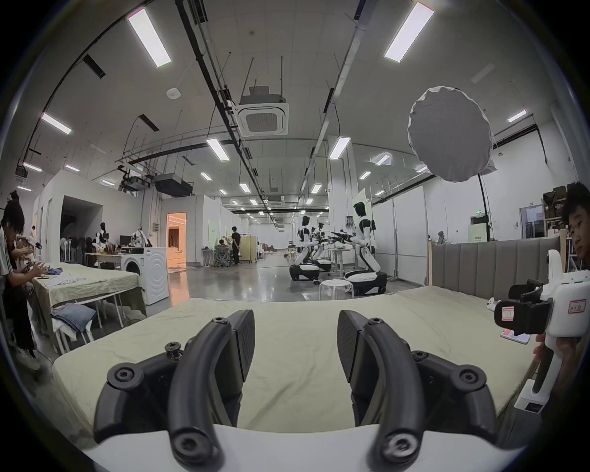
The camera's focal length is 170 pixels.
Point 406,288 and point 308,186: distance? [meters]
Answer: Best guess: 6.97 metres.
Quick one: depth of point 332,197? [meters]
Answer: About 6.47 metres from the camera.
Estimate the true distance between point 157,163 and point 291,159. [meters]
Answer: Looks like 6.20 metres.
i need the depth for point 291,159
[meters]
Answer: Estimated at 7.69 metres.
